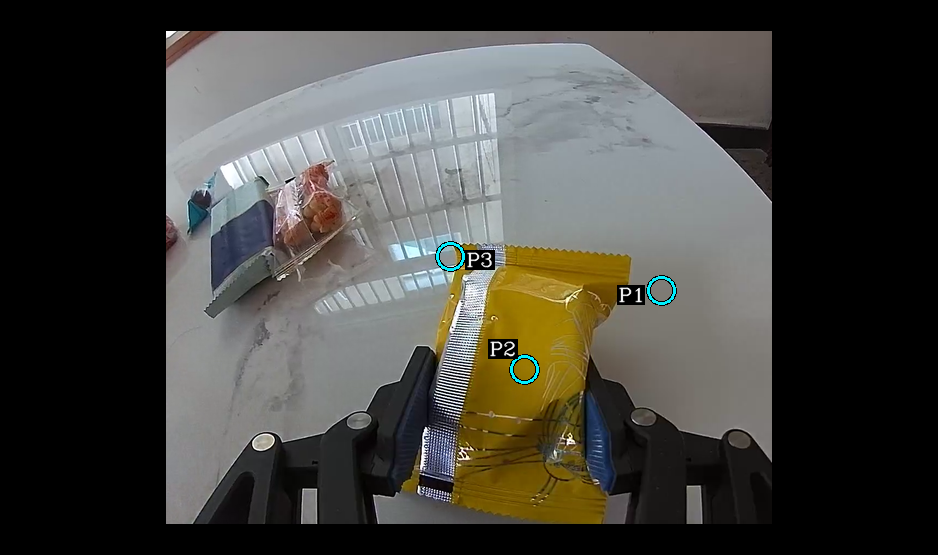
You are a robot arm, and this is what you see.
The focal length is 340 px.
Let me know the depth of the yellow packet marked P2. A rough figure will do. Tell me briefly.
I'd say 0.10 meters.
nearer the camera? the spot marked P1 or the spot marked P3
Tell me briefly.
Looks like the spot marked P1.
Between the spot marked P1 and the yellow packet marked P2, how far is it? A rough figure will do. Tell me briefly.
Close to 0.09 meters.
